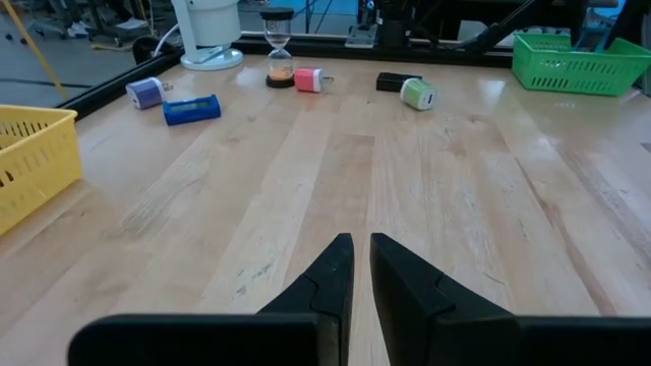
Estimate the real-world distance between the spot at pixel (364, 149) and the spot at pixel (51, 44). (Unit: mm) 4597 millimetres
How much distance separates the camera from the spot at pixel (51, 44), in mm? 3490 millimetres
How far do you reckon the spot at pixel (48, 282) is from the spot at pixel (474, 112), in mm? 440 millimetres
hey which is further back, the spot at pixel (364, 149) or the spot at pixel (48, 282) the spot at pixel (364, 149)
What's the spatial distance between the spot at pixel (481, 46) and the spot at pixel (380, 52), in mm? 168 millimetres
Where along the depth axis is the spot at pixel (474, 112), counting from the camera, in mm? 410 millimetres
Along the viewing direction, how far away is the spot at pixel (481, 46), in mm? 551 millimetres
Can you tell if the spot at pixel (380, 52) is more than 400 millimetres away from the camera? yes
